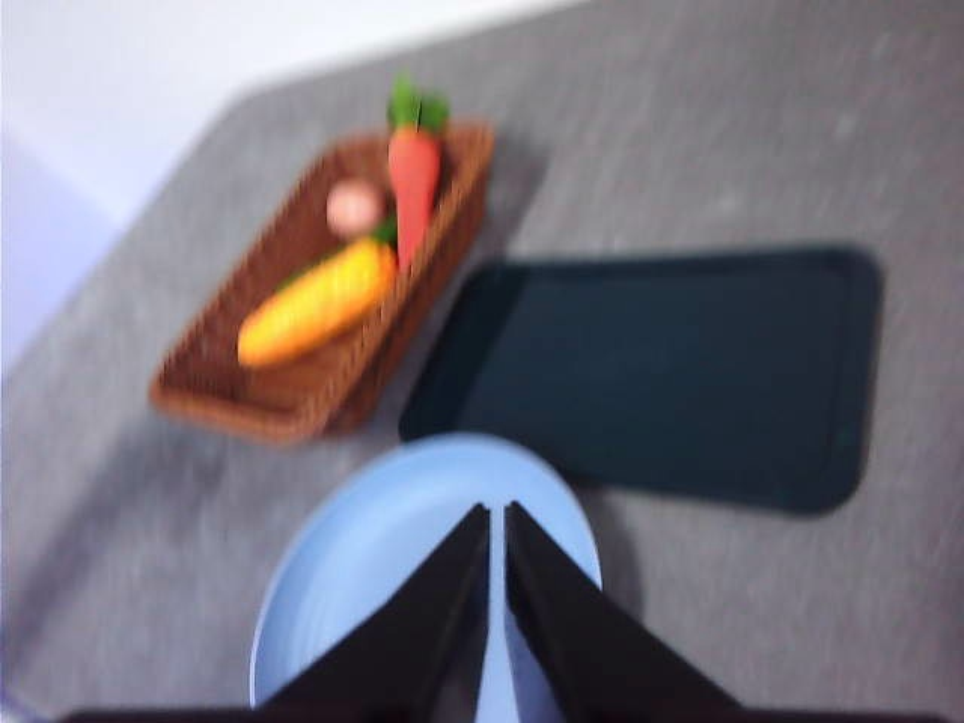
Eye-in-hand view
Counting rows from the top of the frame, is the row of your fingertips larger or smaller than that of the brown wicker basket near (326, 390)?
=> The row number is larger for the fingertips.
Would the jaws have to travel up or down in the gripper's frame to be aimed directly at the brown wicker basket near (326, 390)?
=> For pointing at the brown wicker basket near (326, 390), the required vertical shift in the gripper's frame is down.
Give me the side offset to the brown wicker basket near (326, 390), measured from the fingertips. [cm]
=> The left/right gap between the gripper fingers and the brown wicker basket near (326, 390) measures 10.1 centimeters left.
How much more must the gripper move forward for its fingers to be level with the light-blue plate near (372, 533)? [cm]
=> Only counting the approach direction, the light-blue plate near (372, 533) is forward of the fingertip plane by 23.3 centimeters.
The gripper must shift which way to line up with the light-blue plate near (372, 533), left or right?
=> The light-blue plate near (372, 533) lies to the gripper's left.
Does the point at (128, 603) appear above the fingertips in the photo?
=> No.
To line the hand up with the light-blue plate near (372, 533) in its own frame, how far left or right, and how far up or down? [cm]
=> To center the light-blue plate near (372, 533) on the tool axis, the gripper moves 7.2 centimeters left and 16.9 centimeters down.
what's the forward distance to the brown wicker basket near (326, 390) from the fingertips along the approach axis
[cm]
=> The axial distance from the jaws to the brown wicker basket near (326, 390) is 26.9 centimeters.
